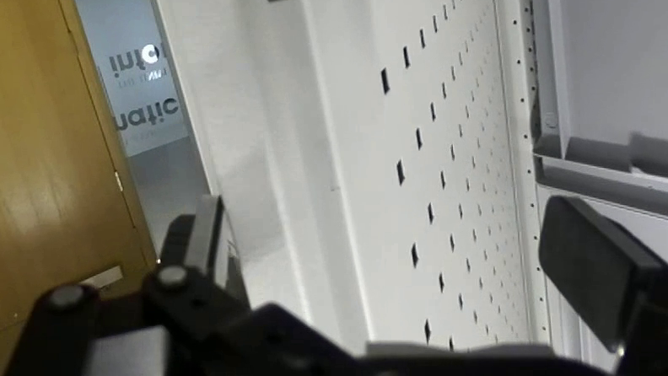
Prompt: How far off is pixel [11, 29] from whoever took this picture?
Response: 2.15 m

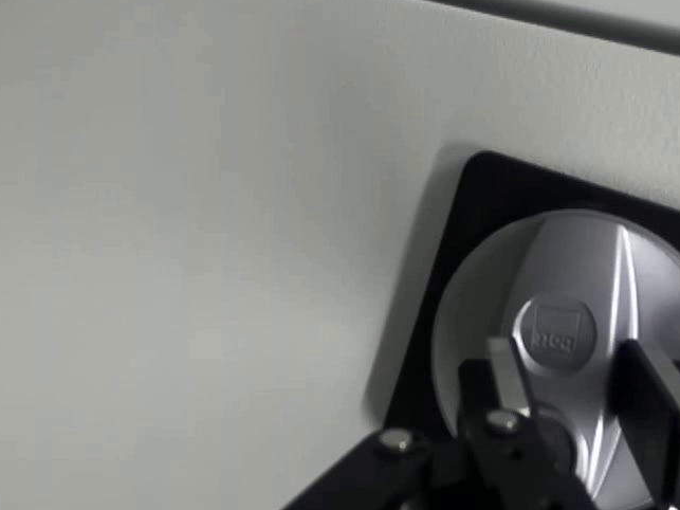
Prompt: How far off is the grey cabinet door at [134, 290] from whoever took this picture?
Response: 0.27 m

